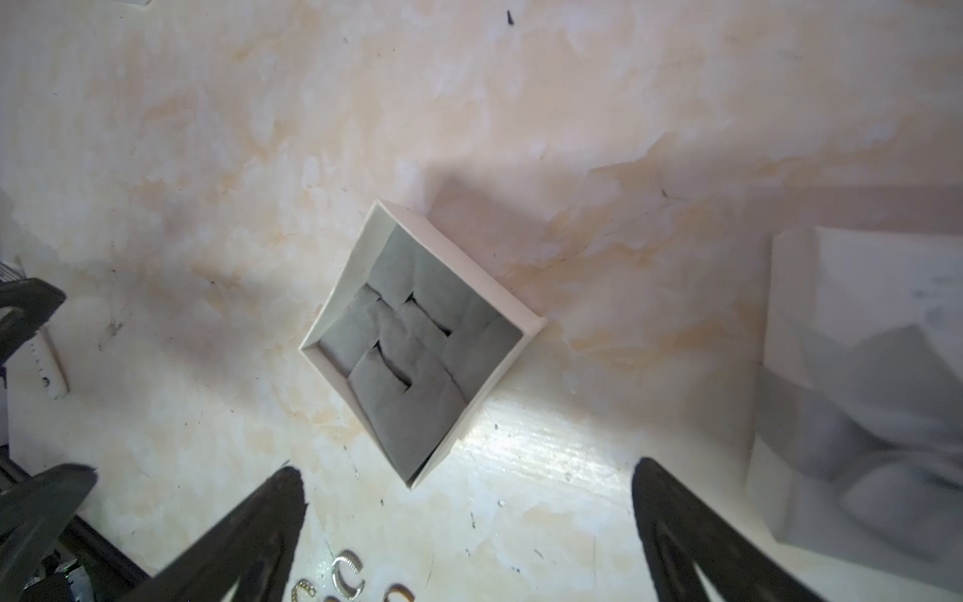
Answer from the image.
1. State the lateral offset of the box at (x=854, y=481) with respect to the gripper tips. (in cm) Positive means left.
-8.7
